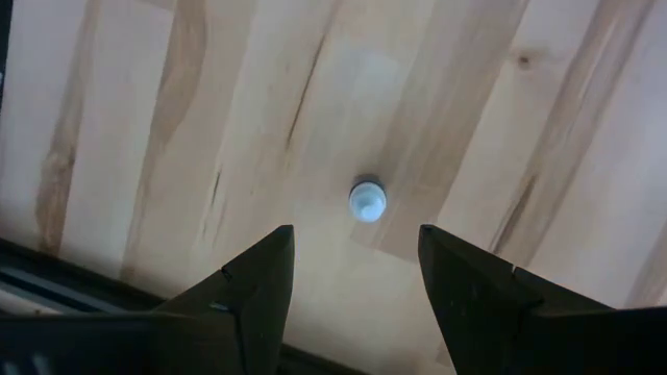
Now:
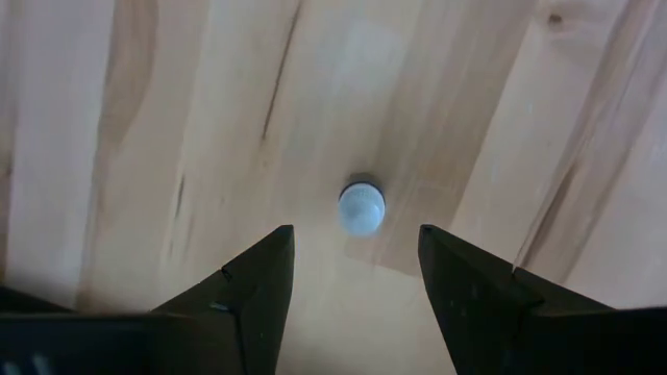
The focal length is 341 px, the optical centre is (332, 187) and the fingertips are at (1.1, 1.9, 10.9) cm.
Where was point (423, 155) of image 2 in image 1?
[418, 161]
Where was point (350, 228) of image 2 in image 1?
[356, 219]
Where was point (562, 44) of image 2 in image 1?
[529, 79]
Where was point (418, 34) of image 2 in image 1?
[418, 64]
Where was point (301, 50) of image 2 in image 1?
[324, 72]
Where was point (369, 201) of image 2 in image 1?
[374, 197]
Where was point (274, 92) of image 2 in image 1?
[299, 105]
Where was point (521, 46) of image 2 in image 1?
[497, 79]
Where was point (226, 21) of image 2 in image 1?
[263, 46]
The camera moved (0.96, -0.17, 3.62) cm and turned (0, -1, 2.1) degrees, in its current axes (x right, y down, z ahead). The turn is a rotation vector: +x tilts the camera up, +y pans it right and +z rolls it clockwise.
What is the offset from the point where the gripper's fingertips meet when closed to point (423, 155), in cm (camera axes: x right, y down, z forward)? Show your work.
Match in image 1: (418, 161)
Lens distortion: small
Without the rotation = (418, 161) rotated by (0, 1, -2.1) degrees = (423, 158)
Shift in y = 158 − 155 = 3 px, too small to triangulate
Depth by eye ≈ 15.1 cm
Right of the camera = (x − centre x) × depth / focal length = (423 − 332) × 15.1 / 341 = 4.0 cm
Down from the camera = (y − centre y) × depth / focal length = (155 − 187) × 15.1 / 341 = -1.4 cm
Offset = (right, down, depth) − fingertips = (4.0, -1.4, 15.1) − (1.1, 1.9, 10.9) = (2.9, -3.3, 4.2) cm
Would the fingertips close on that exact spot? no
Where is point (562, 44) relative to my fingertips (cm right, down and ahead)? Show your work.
Match in image 1: (529, 79)
Lens distortion: small
Without the rotation = (529, 79) rotated by (0, 1, -2.1) degrees = (533, 71)
Shift in x = 533 − 562 = -29 px
Pixels from centre = 533 − 332 = 201 px
Depth = (focal length × move right − pixels from centre × move ahead) / shift = (341 × 0.96 − 201 × 3.62) / (-29) = (327.36 − 727.62) / (-29) = -400.26 / (-29) = 13.8 cm
Right of the camera ≈ 9.5 cm
Down from the camera ≈ -5.9 cm
Offset = (right, down, depth) − fingertips = (9.5, -5.9, 13.8) − (1.1, 1.9, 10.9) = (8.4, -7.8, 2.9) cm
Would the fingertips close on that exact spot? no
